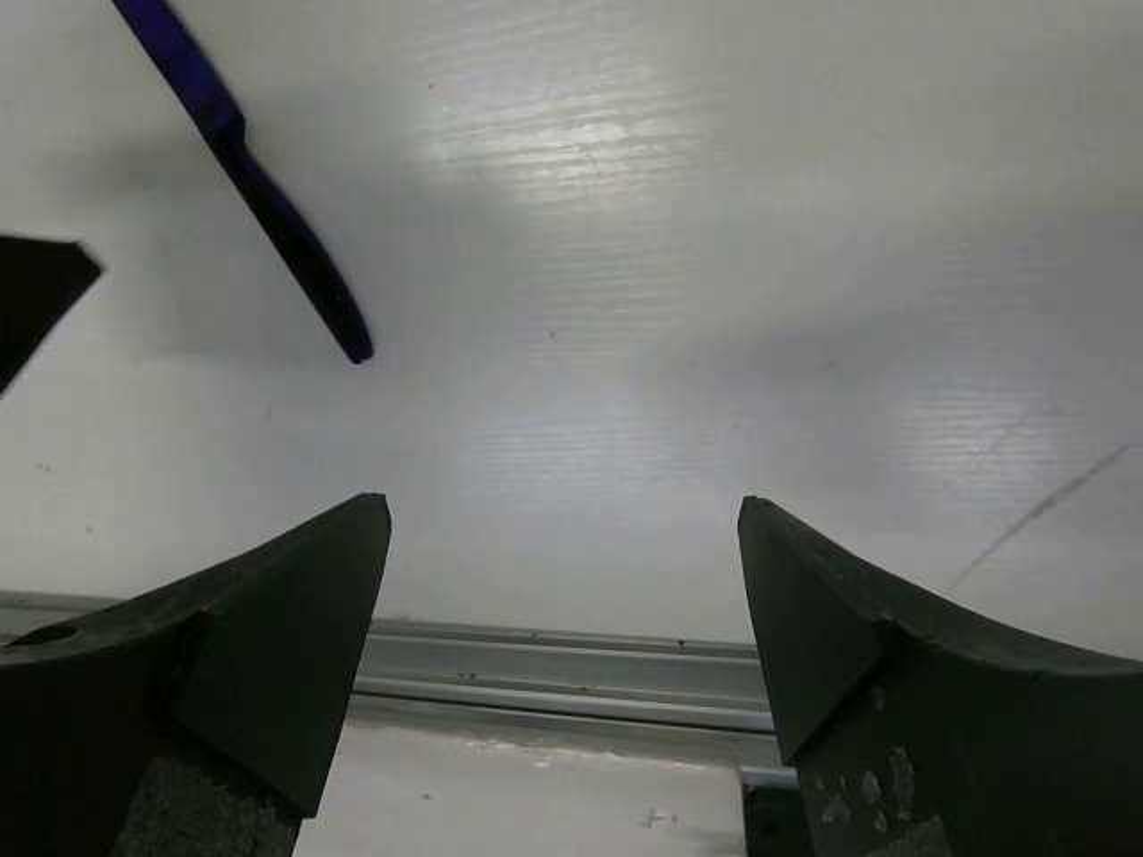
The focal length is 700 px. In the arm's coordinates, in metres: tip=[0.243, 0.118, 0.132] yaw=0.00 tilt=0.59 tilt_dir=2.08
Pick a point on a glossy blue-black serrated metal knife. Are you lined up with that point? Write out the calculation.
Glossy blue-black serrated metal knife: at (211, 120)
Going straight down, the gripper lands at: (676, 365)
Error right in the image ~ -0.183 m
Error up in the image ~ 0.085 m
Image right, in the arm's axes = (cos(yaw), sin(yaw)) = (cos(0.00), sin(0.00)) = (1.000, 0.000)
Image up, in the arm's axes = (-sin(yaw), cos(yaw)) = (0.000, 1.000)
Move = error right * image right + error up * image up = -0.183 * (1.000, 0.000) + 0.085 * (0.000, 1.000) = (-0.183, 0.085) m
Goal = tip + move = (0.243, 0.118) + (-0.183, 0.085) = (0.060, 0.203) m
Length of the move = sqrt((-0.183)**2 + 0.085**2) = 0.202 m
Lined up (within 0.02 m)? 0.202 >= 0.02, so no
